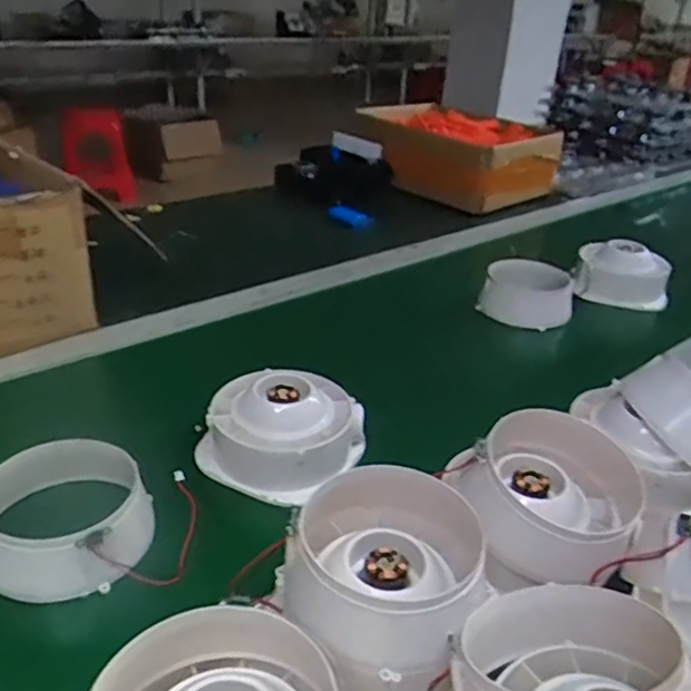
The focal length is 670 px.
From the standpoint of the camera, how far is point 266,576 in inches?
17.15

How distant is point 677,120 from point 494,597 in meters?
1.636

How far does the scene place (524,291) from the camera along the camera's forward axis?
0.899m

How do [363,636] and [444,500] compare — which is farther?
[444,500]

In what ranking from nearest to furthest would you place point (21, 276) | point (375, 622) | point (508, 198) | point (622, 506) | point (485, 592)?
point (375, 622)
point (485, 592)
point (622, 506)
point (21, 276)
point (508, 198)

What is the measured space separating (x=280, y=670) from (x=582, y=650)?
180mm

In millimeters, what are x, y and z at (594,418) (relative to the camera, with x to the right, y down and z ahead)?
(222, 65, 599)

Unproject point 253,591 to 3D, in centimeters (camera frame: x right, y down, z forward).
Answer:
(-6.0, 16.0, 43.7)

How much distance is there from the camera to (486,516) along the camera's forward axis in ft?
1.523

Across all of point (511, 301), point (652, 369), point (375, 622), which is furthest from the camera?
point (511, 301)

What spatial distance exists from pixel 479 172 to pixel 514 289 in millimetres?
380

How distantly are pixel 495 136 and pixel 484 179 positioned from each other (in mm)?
144

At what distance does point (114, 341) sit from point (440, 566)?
474mm

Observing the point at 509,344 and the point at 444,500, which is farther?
the point at 509,344

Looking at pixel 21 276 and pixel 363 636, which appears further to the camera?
pixel 21 276

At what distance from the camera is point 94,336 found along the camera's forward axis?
2.422 ft

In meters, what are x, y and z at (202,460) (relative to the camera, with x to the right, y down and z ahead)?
(-0.129, 0.104, 0.605)

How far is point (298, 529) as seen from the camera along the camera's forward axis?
40.3cm

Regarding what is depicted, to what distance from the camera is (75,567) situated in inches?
18.28

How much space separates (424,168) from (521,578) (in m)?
1.020

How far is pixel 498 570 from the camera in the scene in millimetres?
462

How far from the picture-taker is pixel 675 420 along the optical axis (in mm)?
561

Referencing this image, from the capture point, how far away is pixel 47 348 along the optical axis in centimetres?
71.9
